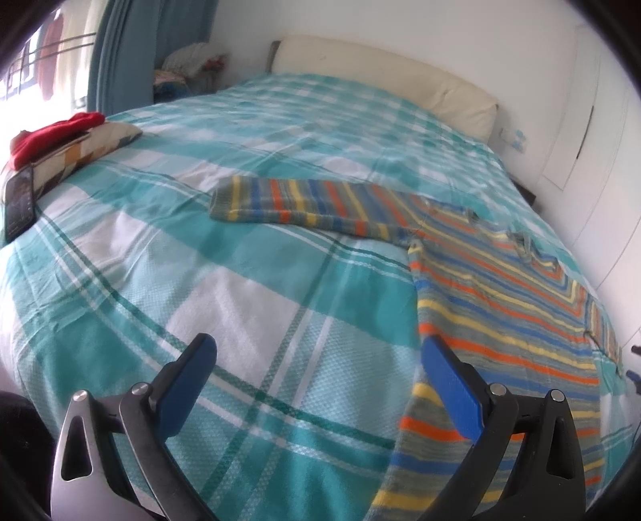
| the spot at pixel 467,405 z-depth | 6.1 centimeters. |
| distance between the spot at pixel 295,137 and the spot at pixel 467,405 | 55.0 centimeters. |
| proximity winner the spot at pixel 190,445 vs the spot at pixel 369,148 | The spot at pixel 190,445. |
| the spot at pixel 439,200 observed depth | 39.3 centimeters. |
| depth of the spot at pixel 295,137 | 49.2 centimeters. |
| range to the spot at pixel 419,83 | 115.9 centimeters. |
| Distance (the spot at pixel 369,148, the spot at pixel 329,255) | 45.0 centimeters. |
